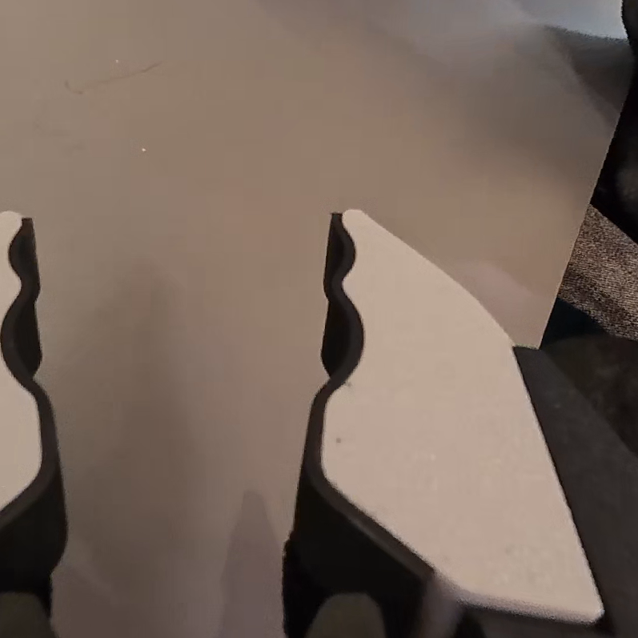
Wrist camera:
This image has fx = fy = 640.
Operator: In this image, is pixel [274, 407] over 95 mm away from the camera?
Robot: yes
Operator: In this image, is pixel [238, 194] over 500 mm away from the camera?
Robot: no
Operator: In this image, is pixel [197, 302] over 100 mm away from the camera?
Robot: yes
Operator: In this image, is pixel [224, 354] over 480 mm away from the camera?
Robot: no
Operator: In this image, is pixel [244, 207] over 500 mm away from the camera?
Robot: no
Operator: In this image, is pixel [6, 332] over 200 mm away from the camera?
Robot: no
